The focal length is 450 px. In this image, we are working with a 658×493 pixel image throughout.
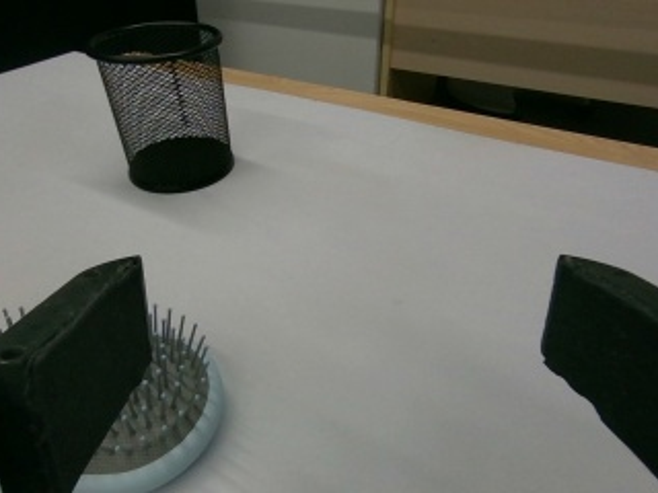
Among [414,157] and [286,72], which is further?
[286,72]

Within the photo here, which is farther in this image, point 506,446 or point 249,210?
point 249,210

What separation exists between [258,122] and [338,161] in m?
0.107

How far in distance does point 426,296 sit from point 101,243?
0.196 meters

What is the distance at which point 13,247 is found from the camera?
267mm

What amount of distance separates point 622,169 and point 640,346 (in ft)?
1.057

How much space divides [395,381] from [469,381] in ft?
0.104

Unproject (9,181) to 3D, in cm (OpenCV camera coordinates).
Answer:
(-24.6, -5.0, 33.0)

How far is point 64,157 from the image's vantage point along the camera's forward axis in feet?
1.190

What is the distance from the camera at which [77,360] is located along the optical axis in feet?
0.220

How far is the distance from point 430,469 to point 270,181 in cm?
22.5

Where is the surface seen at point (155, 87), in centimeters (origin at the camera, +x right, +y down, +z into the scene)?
(-10.7, -9.8, 26.9)

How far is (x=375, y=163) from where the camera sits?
0.351 m

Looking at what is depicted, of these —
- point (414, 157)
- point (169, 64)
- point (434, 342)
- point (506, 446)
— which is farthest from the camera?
point (414, 157)

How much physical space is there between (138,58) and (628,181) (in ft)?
1.105

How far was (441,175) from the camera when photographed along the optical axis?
335 mm

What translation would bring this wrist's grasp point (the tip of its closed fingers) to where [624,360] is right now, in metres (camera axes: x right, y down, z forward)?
(0.047, 0.013, -0.035)

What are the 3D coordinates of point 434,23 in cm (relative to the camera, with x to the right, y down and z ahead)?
(31.1, -65.8, 132.7)

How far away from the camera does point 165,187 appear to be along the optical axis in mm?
312

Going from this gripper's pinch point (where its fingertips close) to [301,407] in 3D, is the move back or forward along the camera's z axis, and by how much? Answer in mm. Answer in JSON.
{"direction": "forward", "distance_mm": 71}

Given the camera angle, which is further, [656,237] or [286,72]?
[286,72]

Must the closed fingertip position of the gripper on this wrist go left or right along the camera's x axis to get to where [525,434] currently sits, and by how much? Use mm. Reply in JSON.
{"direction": "right", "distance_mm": 72}

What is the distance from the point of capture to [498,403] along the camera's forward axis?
0.186m

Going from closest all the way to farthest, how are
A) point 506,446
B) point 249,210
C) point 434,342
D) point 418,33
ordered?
point 506,446, point 434,342, point 249,210, point 418,33

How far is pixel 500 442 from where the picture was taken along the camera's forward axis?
17.3 cm

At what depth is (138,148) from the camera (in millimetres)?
296

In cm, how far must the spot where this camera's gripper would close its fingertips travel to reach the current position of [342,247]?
15.5
